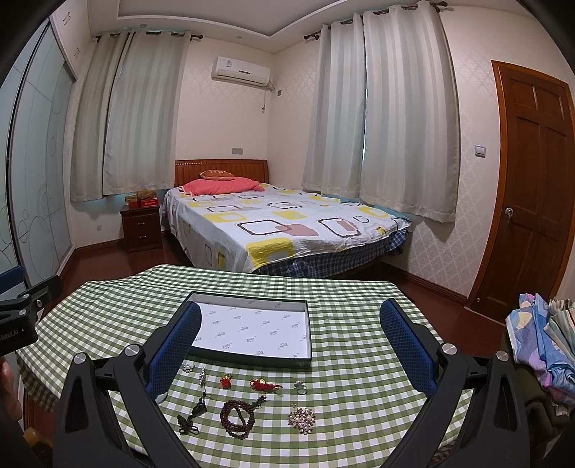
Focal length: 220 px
Say whether the point at column 141, row 215 is located less than 3000 millimetres from the camera that shot this. Answer yes or no. -> yes
Find how much deeper the point at column 102, row 262 is than the pearl brooch at pixel column 301, row 419 in this image. Report lengths in millimetres. Use a full sentence. -> Compared with the pearl brooch at pixel column 301, row 419, the point at column 102, row 262 is farther from the lens by 1373 millimetres.
how about the point at column 116, row 207, is it farther than 1000 millimetres from the camera
Answer yes or no. -> yes
What distance separates the point at column 252, row 379 from the camera (millimetres)? Use a full sentence. -> The distance between the lens and the point at column 252, row 379 is 360 millimetres.
Less than 900 millimetres from the camera: is that where the point at column 146, row 80 is? Answer yes or no. -> no
how far away is the point at column 326, row 324 from the camera in this shot
Report lengths in millimetres. Use a full sentence. -> Judging by eye, the point at column 326, row 324 is 534 millimetres from the camera.
What distance separates the point at column 325, row 344 from the camera (millimetres)? Use a full sentence. -> In camera coordinates, the point at column 325, row 344 has a depth of 467 millimetres.
